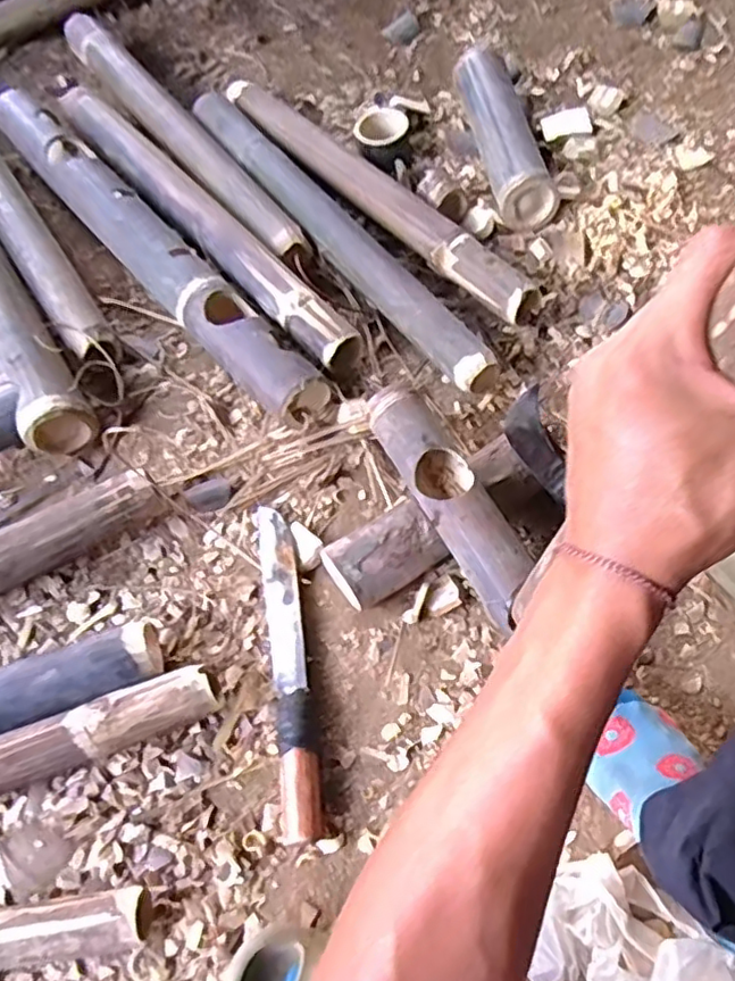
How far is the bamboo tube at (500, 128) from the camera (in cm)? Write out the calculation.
Endpoints: (473, 45), (537, 231)
True size: about 26.4 cm
Size in the image = sqrt((537 - 473)^2 + (231 - 45)^2) = 197 px
Focal length: about 690 px
Depth = focal length * true size / size in the image = 690 * 26.4 / 197 = 92.5 cm
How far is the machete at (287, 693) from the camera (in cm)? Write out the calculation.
Endpoints: (272, 507), (302, 846)
True size: about 33.7 cm
Size in the image = sqrt((302 - 272)^2 + (846 - 507)^2) = 340 px
Depth = focal length * true size / size in the image = 690 * 33.7 / 340 = 68.4 cm
